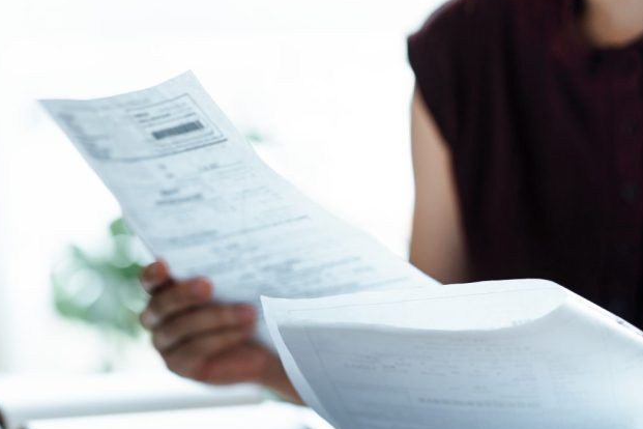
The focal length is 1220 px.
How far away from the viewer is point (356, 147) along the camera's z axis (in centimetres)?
265

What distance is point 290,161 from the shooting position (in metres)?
2.68

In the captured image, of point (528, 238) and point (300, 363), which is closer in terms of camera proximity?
point (300, 363)

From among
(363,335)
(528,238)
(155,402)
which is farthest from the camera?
(528,238)

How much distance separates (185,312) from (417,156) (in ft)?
1.26

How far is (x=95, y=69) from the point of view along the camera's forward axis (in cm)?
286

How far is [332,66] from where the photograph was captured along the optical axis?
103 inches

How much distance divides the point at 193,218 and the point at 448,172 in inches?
19.1

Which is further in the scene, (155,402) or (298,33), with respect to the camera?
(298,33)

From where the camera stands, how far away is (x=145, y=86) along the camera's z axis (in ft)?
2.48

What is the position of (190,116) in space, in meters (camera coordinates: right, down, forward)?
(-0.08, -0.06, 0.76)

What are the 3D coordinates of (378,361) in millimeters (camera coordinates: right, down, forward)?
(34, 87, 729)

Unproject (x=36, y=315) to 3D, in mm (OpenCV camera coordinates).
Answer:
(-704, 249, 2976)

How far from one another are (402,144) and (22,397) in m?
1.69

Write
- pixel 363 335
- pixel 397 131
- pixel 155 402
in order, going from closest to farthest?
pixel 363 335
pixel 155 402
pixel 397 131

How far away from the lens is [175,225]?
0.91 meters

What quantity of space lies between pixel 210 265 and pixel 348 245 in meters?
0.17

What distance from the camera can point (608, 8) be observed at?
1229mm

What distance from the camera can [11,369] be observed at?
284 centimetres

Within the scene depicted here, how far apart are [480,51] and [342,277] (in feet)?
1.66

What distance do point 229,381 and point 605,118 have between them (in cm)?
44

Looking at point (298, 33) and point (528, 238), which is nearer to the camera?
point (528, 238)

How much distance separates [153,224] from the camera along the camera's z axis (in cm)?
93
